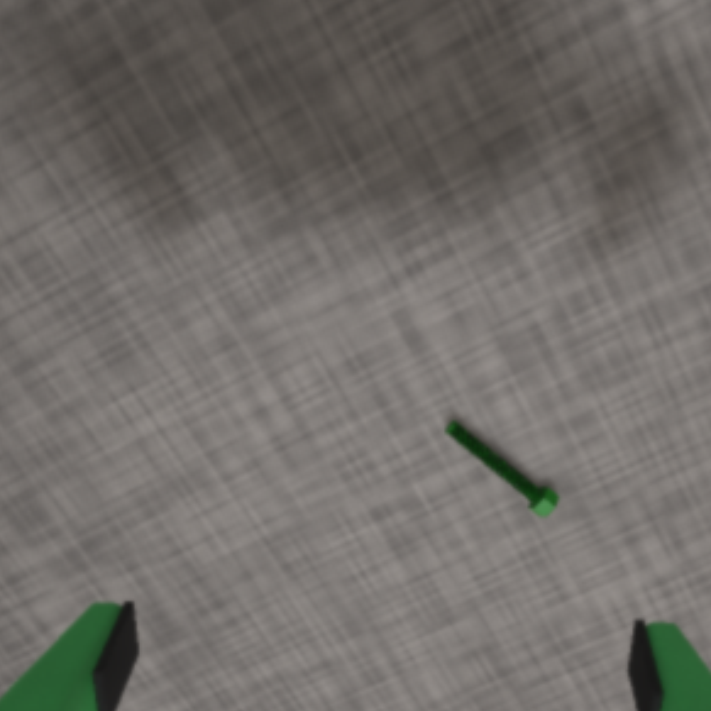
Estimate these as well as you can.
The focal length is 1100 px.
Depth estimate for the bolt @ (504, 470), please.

Roughly 25 cm.

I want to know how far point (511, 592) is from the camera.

Depth: 27 cm.

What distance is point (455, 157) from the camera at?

About 23 cm from the camera.

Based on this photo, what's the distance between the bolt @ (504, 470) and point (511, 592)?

Somewhere around 4 cm.

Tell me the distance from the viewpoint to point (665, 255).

24 cm or so.

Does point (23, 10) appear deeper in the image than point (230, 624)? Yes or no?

no

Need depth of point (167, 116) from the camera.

24 cm or so.

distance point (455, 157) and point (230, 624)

I get 13 cm.

